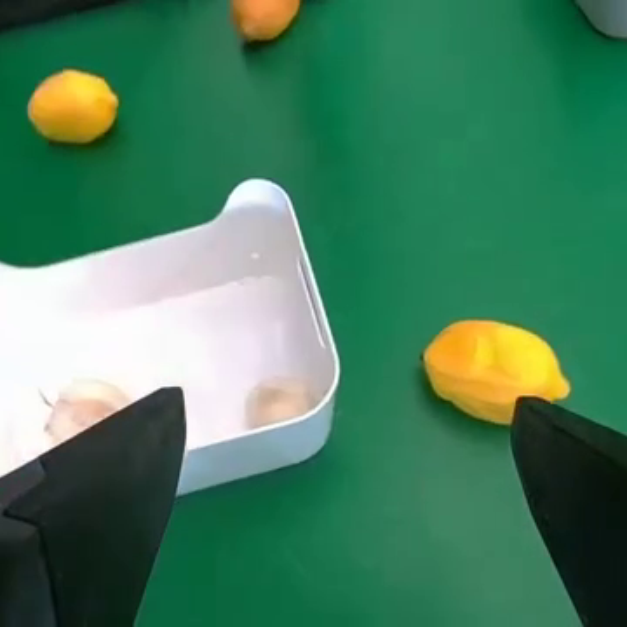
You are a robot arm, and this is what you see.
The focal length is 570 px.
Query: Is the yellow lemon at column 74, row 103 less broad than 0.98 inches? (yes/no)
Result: no
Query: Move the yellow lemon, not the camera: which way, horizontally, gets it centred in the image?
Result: right
